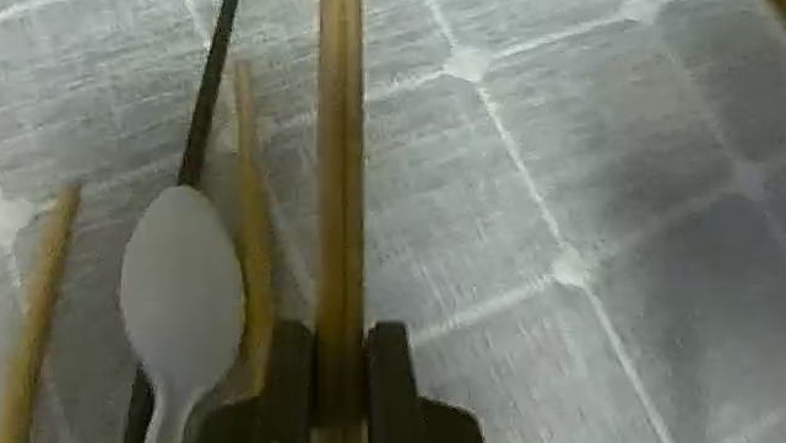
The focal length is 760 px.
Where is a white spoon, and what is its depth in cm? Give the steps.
Location: (182, 296)
Endpoints: (130, 338), (244, 326)
Size in the image = sqrt((244 - 130)^2 + (338 - 326)^2) = 115 px
Real size: about 2.9 cm
Depth = focal length * real size / size in the image = 760 * 2.9 / 115 = 19.2 cm
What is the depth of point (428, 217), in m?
0.207
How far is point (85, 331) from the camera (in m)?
0.184
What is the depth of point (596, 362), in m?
0.192
